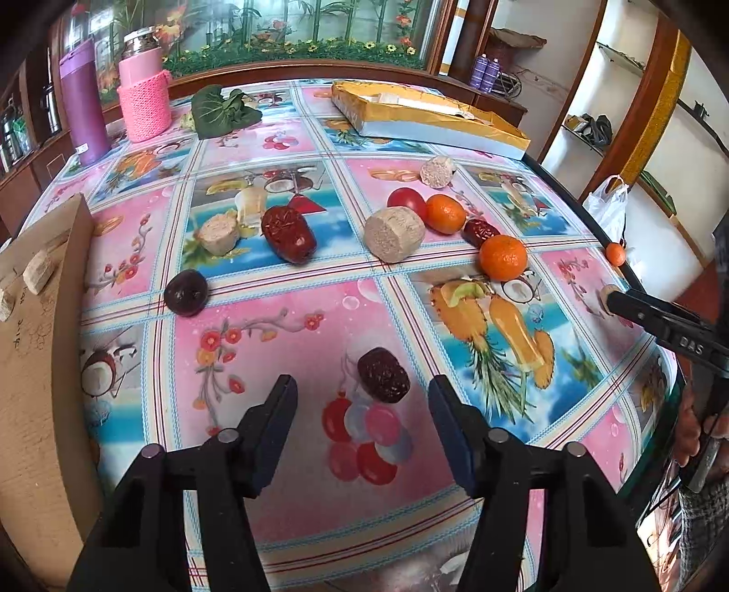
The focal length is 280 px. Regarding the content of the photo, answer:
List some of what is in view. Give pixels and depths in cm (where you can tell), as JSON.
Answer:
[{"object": "brown board", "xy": [41, 342]}, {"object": "wrinkled dark-red jujube", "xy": [383, 375], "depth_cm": 12.3}]

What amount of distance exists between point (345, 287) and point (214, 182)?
16.6 cm

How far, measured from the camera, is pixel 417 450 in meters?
0.118

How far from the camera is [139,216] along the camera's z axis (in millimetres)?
177

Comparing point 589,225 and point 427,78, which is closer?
point 589,225

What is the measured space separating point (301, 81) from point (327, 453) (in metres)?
0.590

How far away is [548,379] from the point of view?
148 mm

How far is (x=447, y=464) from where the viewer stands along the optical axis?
11.5cm

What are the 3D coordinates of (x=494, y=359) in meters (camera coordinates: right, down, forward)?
(0.079, 0.032, 0.152)

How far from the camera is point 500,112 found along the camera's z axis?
1141 mm

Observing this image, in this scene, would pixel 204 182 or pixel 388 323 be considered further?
pixel 204 182

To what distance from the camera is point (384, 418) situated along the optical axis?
125mm

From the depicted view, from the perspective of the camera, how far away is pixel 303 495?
0.325 ft

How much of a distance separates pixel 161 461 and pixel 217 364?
74 mm

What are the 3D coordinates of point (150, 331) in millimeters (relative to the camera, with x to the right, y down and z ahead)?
(-124, 15, 128)

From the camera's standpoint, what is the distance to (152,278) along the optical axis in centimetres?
14.8

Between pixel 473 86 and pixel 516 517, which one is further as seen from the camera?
pixel 473 86

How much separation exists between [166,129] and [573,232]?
60.1 cm
